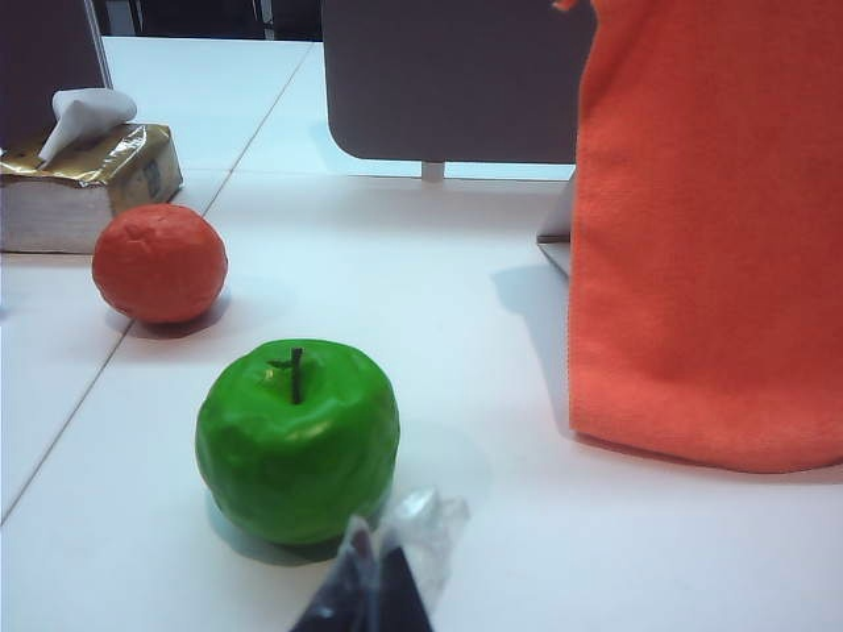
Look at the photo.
end effector tip to the tissue pack near (59, 204) distance (millimeters) ... 432
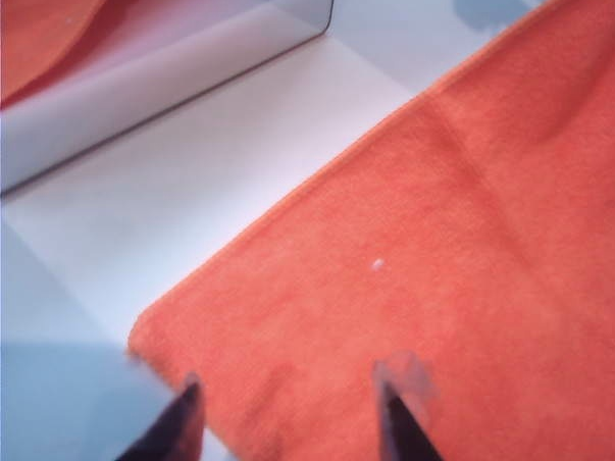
end effector tip to the cloth near (474, 239) distance (millimeters) ... 162
